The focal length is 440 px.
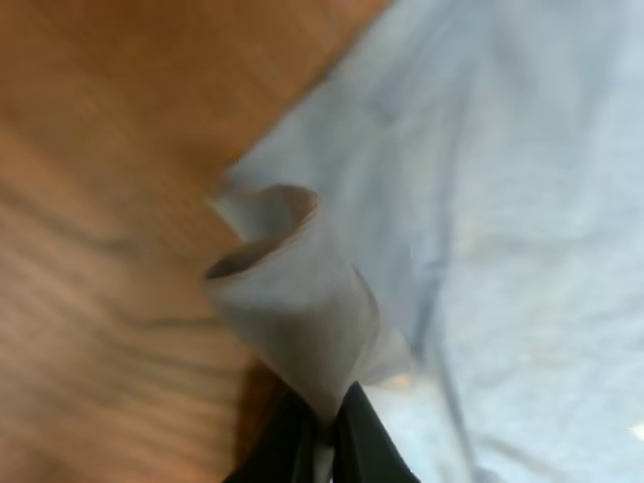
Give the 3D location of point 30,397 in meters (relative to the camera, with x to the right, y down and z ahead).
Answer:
(-0.096, 0.051, 0.142)

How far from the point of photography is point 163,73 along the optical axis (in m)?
0.119

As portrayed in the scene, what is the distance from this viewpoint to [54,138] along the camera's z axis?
12.0 cm

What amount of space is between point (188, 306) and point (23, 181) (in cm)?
5.9

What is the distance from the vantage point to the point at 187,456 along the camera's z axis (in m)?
0.159

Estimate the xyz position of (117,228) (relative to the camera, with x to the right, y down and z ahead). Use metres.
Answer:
(-0.061, -0.004, 0.130)

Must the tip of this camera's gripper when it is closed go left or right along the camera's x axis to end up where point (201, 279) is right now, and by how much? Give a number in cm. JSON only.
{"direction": "left", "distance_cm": 3.8}

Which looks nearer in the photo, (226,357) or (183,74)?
(183,74)

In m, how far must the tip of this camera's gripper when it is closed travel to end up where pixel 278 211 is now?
0.062

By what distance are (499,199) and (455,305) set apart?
0.134ft

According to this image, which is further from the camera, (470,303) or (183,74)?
(470,303)

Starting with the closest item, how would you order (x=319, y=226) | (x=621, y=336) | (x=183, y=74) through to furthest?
(x=183, y=74), (x=319, y=226), (x=621, y=336)

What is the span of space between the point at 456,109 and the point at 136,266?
0.111 m

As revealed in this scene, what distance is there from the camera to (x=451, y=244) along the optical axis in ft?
0.486

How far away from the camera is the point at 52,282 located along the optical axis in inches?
5.18

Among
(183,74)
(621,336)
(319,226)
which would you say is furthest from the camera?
(621,336)

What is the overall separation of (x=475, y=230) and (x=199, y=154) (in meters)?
0.093

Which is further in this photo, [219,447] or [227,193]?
[219,447]

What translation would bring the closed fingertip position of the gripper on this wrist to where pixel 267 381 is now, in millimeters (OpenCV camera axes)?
(-19, 16, 59)

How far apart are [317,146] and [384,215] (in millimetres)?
32

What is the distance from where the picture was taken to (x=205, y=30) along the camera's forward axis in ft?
0.387

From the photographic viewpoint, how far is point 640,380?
7.17 inches

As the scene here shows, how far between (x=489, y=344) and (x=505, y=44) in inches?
4.12

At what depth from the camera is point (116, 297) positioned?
13.6 centimetres

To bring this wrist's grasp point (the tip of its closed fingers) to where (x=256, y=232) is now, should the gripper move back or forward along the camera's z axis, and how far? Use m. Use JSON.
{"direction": "forward", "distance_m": 0.043}

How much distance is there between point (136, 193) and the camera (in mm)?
128

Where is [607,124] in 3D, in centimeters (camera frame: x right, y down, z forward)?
(9.6, -4.0, 14.5)
